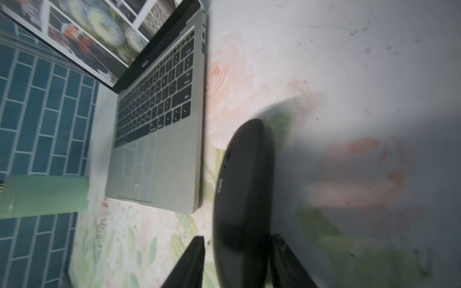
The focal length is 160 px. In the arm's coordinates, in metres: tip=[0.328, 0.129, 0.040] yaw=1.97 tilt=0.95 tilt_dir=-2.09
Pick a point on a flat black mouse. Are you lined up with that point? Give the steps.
Flat black mouse: at (244, 174)
Where the gripper would land if lowered straight down: (233, 240)
Gap right in the picture ≈ 0.009 m
Gap up in the picture ≈ 0.035 m
Picture right, in the arm's axes = (cos(yaw), sin(yaw)) = (cos(1.97), sin(1.97)) = (-0.389, 0.921)
Picture up, in the arm's axes = (-sin(yaw), cos(yaw)) = (-0.921, -0.389)
Move = gap right × picture right + gap up × picture up = 0.009 × (-0.389, 0.921) + 0.035 × (-0.921, -0.389) = (-0.036, -0.005) m
Target = tip + move = (0.328, 0.129) + (-0.036, -0.005) = (0.292, 0.124) m
Length of the move = √((-0.036)² + (-0.005)²) = 0.036 m
Lined up (within 0.02 m)? 0.036 ≥ 0.02, so no
